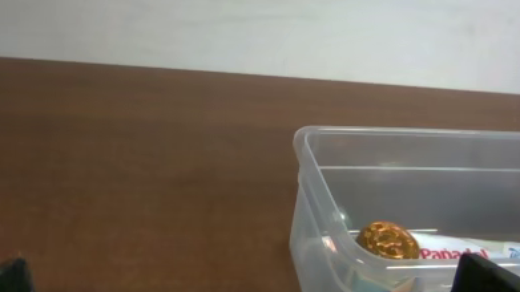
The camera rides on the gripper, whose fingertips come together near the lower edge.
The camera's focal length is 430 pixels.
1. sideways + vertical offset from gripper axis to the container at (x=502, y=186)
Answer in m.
Shift 0.22m right and 0.13m down.
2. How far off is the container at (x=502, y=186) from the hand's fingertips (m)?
It measures 0.35m.
